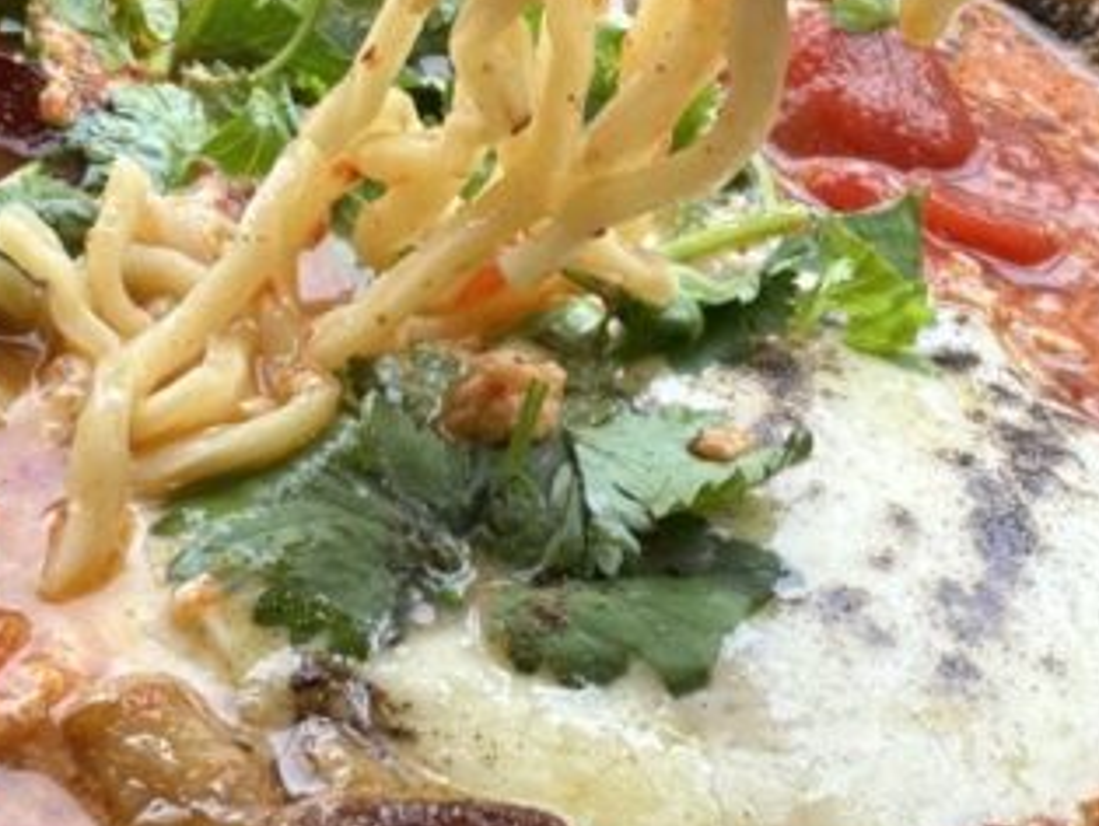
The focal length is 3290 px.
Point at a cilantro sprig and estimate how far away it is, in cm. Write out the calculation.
Location: (509, 523)
Opposite edges: (166, 523), (775, 558)
Apparent size = sqrt((775 - 166)**2 + (558 - 523)**2) = 610 px
True size ~ 4.7 cm
Depth = focal length * true size / apparent size = 3290 * 4.7 / 610 = 25.3 cm
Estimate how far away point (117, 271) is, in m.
0.277
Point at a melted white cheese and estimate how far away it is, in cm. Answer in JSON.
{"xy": [869, 649], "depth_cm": 25.3}
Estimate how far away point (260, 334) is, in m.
0.275
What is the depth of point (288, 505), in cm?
25.3
